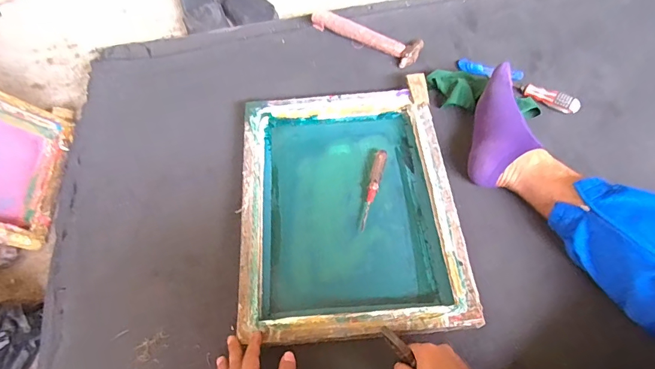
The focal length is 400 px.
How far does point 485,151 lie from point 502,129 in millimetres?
47

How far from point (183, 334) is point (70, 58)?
77.5 centimetres

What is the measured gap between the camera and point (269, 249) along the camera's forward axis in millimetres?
680

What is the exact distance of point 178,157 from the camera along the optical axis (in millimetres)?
789

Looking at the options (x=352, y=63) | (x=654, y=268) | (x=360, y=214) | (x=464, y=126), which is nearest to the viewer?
(x=654, y=268)

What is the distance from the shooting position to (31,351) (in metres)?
0.62

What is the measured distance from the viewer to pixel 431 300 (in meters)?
0.63

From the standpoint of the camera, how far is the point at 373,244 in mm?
675

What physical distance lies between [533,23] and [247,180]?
0.77m

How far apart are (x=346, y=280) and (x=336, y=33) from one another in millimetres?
552

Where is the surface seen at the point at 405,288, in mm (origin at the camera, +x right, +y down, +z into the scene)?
(125, 166, 641)

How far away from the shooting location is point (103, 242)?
0.66m

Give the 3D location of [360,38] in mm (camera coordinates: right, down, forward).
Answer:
(74, -324, 892)

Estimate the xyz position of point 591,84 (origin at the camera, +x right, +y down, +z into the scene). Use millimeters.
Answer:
(557, -212, 846)

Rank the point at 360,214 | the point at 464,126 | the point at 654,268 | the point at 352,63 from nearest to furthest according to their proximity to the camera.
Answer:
the point at 654,268 → the point at 360,214 → the point at 464,126 → the point at 352,63

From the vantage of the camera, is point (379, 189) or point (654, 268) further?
point (379, 189)

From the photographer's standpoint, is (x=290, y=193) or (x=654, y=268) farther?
(x=290, y=193)

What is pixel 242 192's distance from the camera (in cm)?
70.0

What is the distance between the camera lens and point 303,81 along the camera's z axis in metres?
0.91

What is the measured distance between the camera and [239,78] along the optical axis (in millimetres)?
895

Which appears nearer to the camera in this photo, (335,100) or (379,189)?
(379,189)

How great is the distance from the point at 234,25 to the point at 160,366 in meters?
0.77

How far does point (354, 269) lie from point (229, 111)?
0.44 meters
